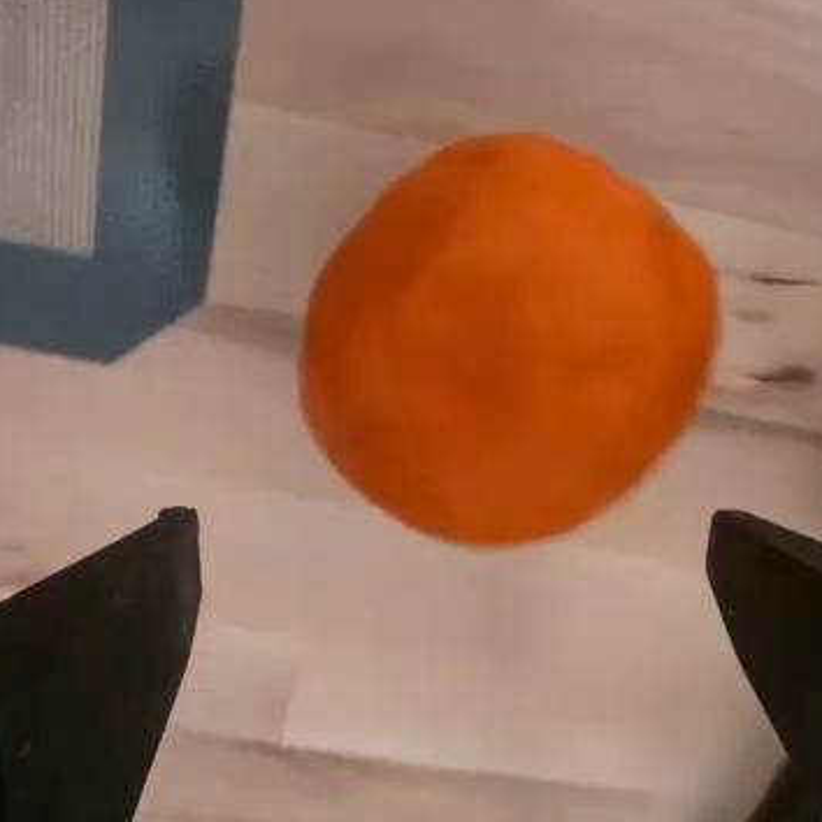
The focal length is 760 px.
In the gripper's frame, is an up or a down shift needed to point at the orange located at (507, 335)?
up
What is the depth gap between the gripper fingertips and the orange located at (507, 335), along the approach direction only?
1.8 centimetres
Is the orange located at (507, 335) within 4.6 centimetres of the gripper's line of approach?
yes
